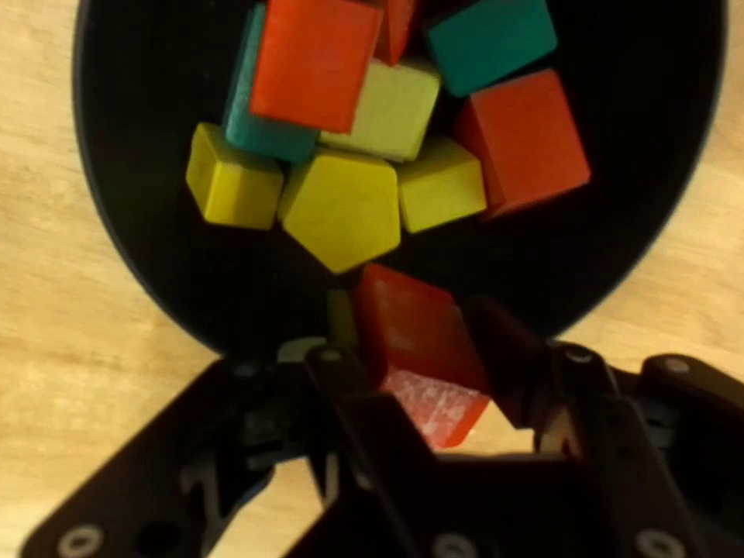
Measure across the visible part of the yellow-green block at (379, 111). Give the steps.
Physical size ≈ 2.6 cm
Edges: (367, 154), (393, 66)
Apparent size = sqrt((393 - 367)^2 + (154 - 66)^2) = 92 px
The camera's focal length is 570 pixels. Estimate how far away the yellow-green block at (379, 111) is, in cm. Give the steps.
Depth = focal length * physical size / apparent size = 570 * 2.6 / 92 = 16.1 cm
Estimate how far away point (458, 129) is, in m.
0.19
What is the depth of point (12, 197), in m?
0.21
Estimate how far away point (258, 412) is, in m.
0.11
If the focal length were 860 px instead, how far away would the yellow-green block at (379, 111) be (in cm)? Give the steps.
Depth = focal length * physical size / apparent size = 860 * 2.6 / 92 = 24.3 cm
